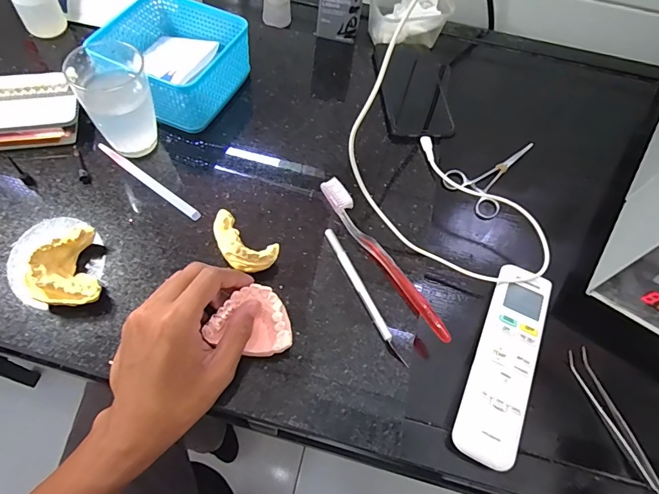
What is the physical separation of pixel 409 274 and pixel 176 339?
0.703 ft

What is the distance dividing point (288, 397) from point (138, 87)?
0.992 feet

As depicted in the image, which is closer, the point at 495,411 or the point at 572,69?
the point at 495,411

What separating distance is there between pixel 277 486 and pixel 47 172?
2.808 ft

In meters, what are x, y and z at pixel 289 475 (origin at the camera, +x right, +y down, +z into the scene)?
(-0.097, 0.538, 0.962)

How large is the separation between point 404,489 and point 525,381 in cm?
77.2

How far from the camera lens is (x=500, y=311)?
38.0 cm

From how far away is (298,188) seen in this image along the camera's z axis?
424 mm

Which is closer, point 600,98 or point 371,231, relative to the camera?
point 371,231

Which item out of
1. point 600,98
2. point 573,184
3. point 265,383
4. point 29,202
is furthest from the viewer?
point 600,98

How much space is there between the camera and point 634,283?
1.191 feet

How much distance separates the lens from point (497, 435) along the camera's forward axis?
1.058ft

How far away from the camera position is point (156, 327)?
0.268 meters

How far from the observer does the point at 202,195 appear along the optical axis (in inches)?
15.94

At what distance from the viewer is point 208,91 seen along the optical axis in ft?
1.395

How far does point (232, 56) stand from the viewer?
1.443 feet

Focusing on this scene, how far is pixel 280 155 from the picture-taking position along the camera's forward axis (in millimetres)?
443

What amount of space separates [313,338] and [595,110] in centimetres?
50.1

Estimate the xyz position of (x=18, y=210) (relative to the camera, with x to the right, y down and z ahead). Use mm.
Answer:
(-296, -35, 374)

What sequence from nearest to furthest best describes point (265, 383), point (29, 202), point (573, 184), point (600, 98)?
point (265, 383) < point (29, 202) < point (573, 184) < point (600, 98)

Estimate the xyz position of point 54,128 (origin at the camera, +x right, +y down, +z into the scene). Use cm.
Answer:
(-28.0, -12.1, 40.1)

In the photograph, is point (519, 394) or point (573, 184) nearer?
point (519, 394)

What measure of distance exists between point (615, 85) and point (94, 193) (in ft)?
2.264
